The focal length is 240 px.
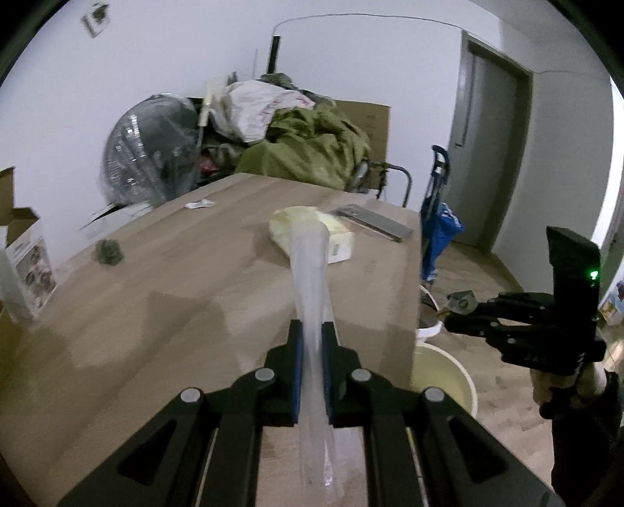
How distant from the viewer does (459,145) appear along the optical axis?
5.860 ft

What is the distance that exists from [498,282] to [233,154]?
2361 millimetres

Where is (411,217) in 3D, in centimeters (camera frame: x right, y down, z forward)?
(26.8, -12.6, 56.9)

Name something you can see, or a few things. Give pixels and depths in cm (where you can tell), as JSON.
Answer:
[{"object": "wooden table", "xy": [175, 296], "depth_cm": 27.5}, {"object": "white scrap", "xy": [199, 203], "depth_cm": 51.1}, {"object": "clear plastic bag", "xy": [310, 273]}]

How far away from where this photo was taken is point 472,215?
85.34 inches

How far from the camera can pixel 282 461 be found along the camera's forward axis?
140 mm

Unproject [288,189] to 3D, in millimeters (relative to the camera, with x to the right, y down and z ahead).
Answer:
(-54, -213, 644)

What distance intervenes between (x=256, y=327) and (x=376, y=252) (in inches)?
9.89

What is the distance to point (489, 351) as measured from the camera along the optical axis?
1077 millimetres

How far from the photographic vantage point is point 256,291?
30.0cm

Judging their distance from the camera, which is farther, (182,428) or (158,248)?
(158,248)

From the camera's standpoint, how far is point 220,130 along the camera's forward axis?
76.6 centimetres

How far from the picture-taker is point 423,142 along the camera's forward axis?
165.7 cm

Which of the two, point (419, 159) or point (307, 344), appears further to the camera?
point (419, 159)

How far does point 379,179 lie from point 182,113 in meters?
1.14

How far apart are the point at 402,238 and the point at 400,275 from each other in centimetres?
12.2

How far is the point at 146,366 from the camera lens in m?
0.19

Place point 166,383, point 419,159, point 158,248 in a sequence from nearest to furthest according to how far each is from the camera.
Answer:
point 166,383, point 158,248, point 419,159
